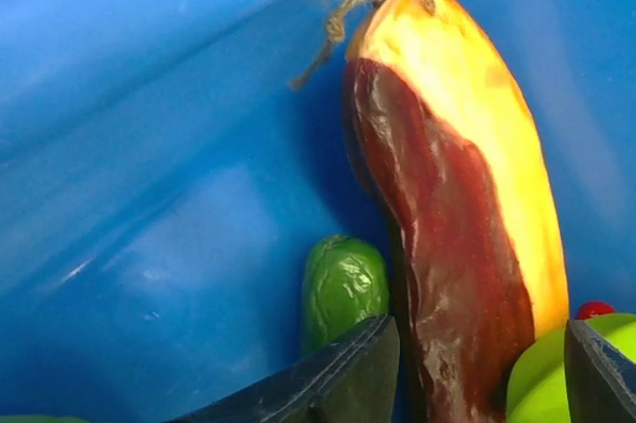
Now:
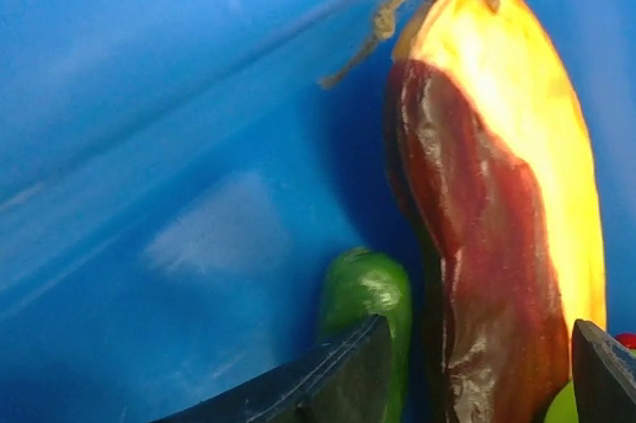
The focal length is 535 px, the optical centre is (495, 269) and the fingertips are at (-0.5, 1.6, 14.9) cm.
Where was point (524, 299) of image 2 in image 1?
[483, 266]
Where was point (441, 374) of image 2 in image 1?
[409, 333]
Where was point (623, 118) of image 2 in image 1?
[560, 100]
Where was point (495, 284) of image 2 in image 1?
[453, 252]
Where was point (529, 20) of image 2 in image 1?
[464, 19]
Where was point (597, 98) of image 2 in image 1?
[537, 84]
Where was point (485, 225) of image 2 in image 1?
[439, 199]
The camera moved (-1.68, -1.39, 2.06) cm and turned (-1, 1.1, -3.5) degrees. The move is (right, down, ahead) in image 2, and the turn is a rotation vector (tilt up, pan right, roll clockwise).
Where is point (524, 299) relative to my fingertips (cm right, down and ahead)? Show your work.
In image 1: (483, 266)
Lens distortion: small
Corrected for the turn = (483, 266) rotated by (1, -1.1, 3.5) degrees = (473, 256)
Disparity in x = 473 − 524 = -51 px
Pixels from centre = 473 − 495 = -22 px
Depth = (focal length × move right − pixels from centre × move ahead) / disparity = (535 × (-1.68) − (-22) × 2.06) / (-51) = (-898.8 − (-45.32)) / (-51) = -853.48 / (-51) = 16.7 cm
Right of the camera = (x − centre x) × depth / focal length = (524 − 495) × 16.7 / 535 = 0.9 cm
Down from the camera = (y − centre y) × depth / focal length = (299 − 269) × 16.7 / 535 = 0.9 cm
From the fingertips = (right, down, depth) − fingertips = (0.9, 0.9, 16.7) − (-0.5, 1.6, 14.9) = (1.4, -0.7, 1.8) cm
Would closing now pinch that exact spot? no
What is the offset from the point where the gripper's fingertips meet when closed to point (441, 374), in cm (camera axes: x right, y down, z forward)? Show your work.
In image 1: (409, 333)
Lens distortion: small
Corrected for the turn = (409, 333) rotated by (1, -1.1, 3.5) degrees = (395, 318)
Disparity in y = 318 − 374 = -56 px
Pixels from centre = 318 − 269 = 49 px
Depth = (focal length × move down − pixels from centre × move ahead) / disparity = (535 × (-1.39) − 49 × 2.06) / (-56) = (-743.65 − 100.94) / (-56) = -844.59 / (-56) = 15.1 cm
Right of the camera = (x − centre x) × depth / focal length = (441 − 495) × 15.1 / 535 = -1.5 cm
Down from the camera = (y − centre y) × depth / focal length = (374 − 269) × 15.1 / 535 = 3.0 cm
From the fingertips = (right, down, depth) − fingertips = (-1.5, 3.0, 15.1) − (-0.5, 1.6, 14.9) = (-1.0, 1.4, 0.2) cm
Would closing now pinch that exact spot? yes
